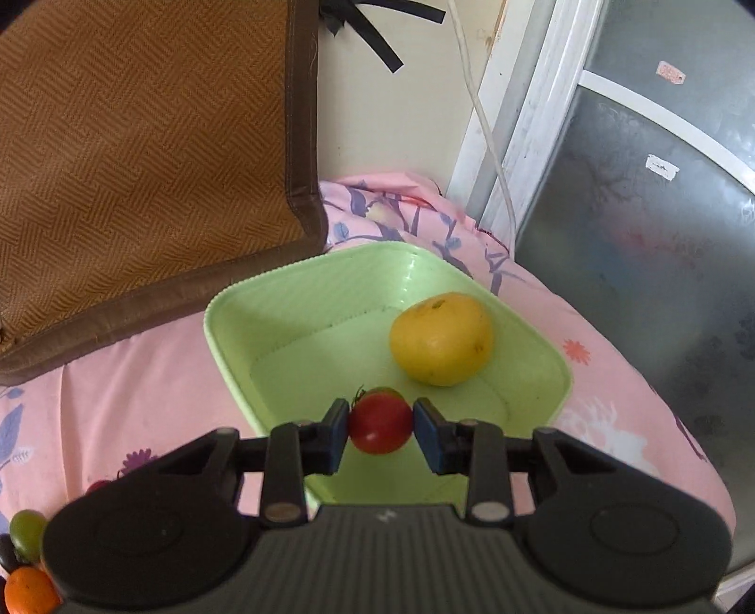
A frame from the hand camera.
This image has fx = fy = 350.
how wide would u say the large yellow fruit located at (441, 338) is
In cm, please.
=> 6.4cm
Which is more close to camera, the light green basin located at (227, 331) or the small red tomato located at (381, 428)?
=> the small red tomato
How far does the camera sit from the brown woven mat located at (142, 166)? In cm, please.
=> 20.9cm
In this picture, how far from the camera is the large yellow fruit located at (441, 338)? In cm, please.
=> 19.1cm
